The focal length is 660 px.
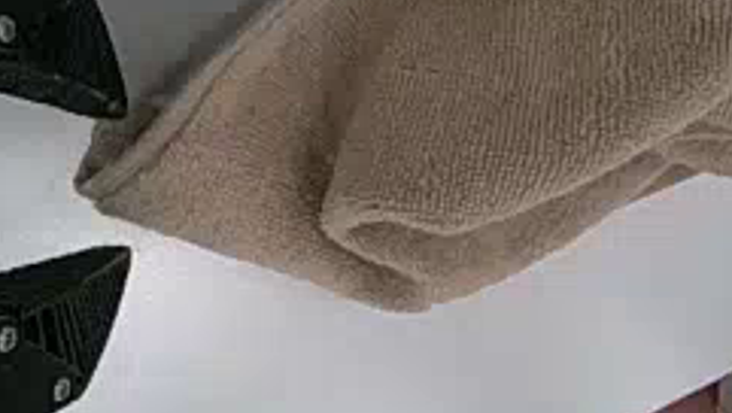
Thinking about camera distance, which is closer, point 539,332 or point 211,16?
point 211,16

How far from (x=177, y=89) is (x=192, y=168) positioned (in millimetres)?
27

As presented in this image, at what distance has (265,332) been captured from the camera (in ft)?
0.984

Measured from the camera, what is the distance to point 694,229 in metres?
0.354

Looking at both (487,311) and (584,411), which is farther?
(584,411)

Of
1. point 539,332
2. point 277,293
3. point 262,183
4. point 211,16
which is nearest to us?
point 211,16

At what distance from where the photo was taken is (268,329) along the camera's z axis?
0.979 ft

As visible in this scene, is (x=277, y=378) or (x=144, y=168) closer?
(x=144, y=168)

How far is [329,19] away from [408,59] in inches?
1.14

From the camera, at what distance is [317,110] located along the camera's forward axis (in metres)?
0.227

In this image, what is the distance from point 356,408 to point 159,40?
0.229 m

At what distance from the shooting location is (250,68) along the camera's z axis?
0.214 metres

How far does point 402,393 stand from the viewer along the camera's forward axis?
1.193 feet

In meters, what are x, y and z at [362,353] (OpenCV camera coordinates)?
(-0.002, 0.073, 0.331)

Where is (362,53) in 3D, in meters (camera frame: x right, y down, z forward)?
(-0.001, -0.052, 0.221)

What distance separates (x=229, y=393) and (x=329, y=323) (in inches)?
2.40

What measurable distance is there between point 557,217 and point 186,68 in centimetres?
15.6

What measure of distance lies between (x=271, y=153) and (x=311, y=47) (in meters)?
0.039

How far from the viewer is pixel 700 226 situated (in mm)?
354

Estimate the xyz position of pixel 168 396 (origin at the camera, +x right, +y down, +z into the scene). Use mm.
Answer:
(-91, 88, 307)

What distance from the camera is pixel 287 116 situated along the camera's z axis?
0.741 ft

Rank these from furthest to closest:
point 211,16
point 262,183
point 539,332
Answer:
point 539,332, point 262,183, point 211,16

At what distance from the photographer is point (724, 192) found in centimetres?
34.2
